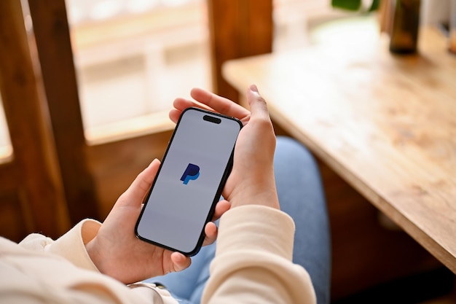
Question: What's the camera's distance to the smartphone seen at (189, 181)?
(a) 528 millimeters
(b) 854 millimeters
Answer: (b) 854 millimeters

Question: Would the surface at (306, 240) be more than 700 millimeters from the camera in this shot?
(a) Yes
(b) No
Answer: (a) Yes

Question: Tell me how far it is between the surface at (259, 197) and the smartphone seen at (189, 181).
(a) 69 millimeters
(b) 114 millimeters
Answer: (b) 114 millimeters

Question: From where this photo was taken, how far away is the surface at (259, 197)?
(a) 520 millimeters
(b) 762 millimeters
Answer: (b) 762 millimeters

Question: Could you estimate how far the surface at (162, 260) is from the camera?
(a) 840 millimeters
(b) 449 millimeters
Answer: (a) 840 millimeters

